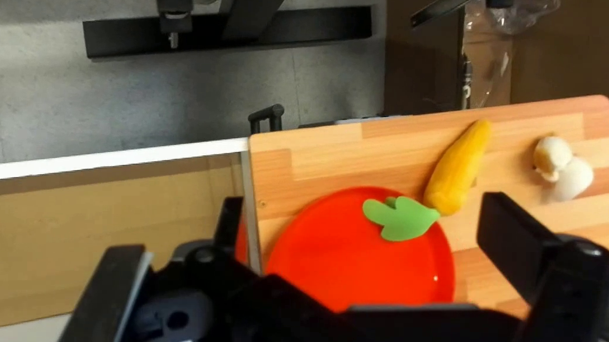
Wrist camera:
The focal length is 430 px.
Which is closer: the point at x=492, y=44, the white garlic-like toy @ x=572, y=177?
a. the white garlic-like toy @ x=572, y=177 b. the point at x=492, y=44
a. the white garlic-like toy @ x=572, y=177
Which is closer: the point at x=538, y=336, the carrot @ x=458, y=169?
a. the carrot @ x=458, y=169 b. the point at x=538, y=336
b. the point at x=538, y=336
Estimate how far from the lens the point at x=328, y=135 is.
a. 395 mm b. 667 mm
a. 395 mm
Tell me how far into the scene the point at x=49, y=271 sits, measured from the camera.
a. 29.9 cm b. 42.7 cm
b. 42.7 cm
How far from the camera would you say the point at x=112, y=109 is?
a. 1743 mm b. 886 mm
b. 886 mm
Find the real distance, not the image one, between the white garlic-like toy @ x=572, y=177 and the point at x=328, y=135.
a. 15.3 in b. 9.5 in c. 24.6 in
b. 9.5 in
